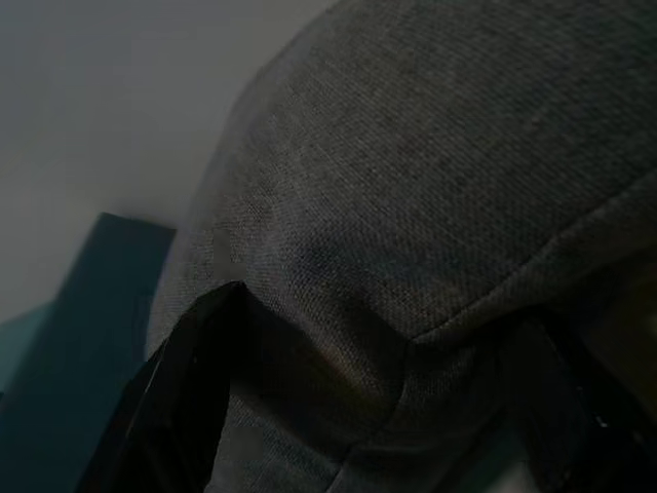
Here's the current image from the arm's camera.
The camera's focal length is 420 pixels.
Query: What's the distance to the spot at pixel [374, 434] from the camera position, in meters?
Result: Around 0.095 meters.
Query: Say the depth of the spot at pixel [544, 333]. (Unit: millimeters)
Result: 77 millimeters.
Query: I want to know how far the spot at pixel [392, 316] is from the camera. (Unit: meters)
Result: The camera is 0.083 meters from the spot at pixel [392, 316].
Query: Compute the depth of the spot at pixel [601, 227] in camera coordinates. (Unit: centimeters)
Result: Roughly 6.3 centimeters from the viewpoint.
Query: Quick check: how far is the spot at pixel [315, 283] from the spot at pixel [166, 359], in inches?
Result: Roughly 1.2 inches.
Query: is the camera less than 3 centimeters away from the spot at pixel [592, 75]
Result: No.
